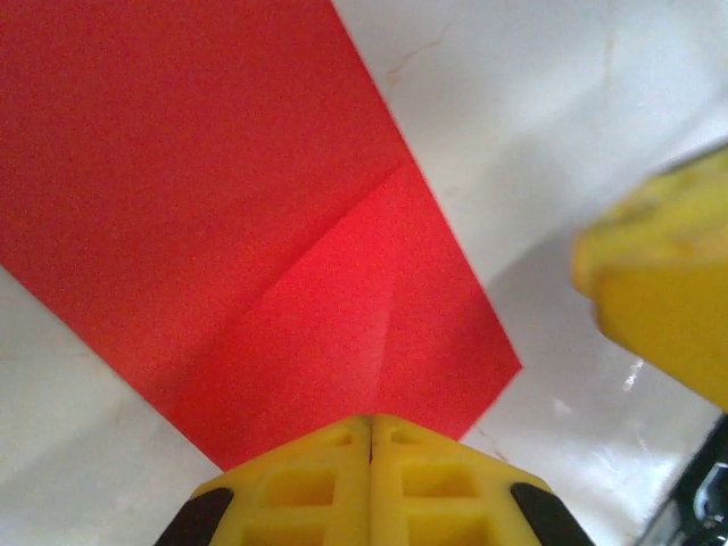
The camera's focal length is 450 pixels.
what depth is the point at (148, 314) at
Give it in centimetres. It's 10.6 centimetres away.
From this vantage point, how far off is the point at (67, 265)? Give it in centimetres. It's 9.6 centimetres away.
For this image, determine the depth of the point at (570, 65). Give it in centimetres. Depth: 16.7 centimetres.
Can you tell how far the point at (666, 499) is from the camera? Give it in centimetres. 25.5 centimetres from the camera.
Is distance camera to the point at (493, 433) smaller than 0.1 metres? no
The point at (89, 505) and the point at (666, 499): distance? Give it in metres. 0.292 metres
